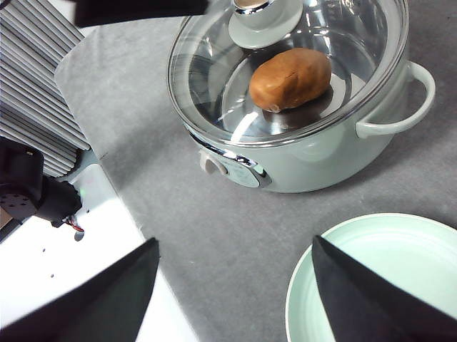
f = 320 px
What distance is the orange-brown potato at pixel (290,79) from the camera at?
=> Roughly 0.345 m.
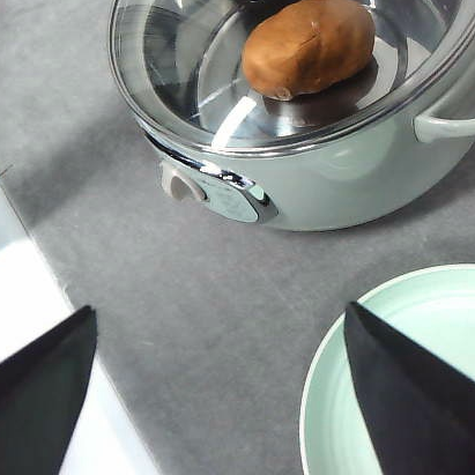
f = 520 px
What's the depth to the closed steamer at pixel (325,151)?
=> 0.279 m.
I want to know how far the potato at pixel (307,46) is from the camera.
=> Maybe 0.343 m.
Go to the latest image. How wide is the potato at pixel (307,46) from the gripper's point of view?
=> 0.063 m
